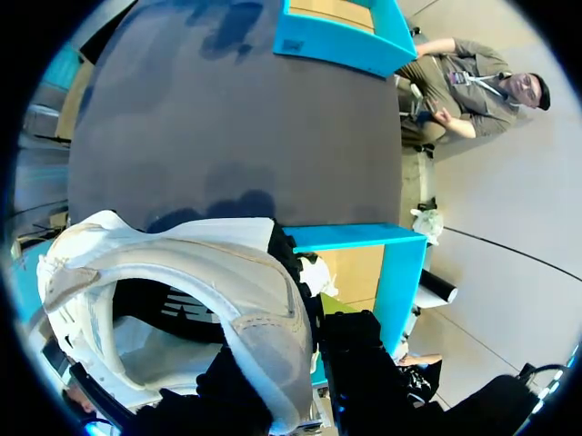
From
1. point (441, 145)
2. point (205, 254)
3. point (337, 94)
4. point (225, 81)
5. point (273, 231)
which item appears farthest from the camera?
point (441, 145)

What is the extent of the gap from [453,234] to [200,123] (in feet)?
5.562

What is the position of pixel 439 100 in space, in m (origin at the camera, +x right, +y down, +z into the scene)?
(0.716, -0.650, 0.660)

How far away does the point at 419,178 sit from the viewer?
55.34 inches

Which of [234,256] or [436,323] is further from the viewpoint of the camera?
[436,323]

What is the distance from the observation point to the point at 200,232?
11.0 centimetres

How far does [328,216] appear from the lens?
1.365ft

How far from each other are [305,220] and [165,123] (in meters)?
0.382

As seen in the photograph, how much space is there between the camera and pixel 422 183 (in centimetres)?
142.4

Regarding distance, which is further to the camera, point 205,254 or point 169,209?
point 169,209

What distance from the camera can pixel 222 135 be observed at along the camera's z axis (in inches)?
12.91

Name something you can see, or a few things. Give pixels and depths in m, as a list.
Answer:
- shoebox (392,272): 0.430 m
- shoe (172,272): 0.063 m

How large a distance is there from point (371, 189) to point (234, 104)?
0.360m

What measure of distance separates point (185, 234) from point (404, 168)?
1591 mm

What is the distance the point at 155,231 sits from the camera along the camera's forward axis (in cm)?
32.6

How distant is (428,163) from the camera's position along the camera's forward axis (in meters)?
1.371

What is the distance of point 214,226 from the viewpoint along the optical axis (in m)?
0.116

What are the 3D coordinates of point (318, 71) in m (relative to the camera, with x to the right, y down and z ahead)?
(0.034, -0.354, 0.341)
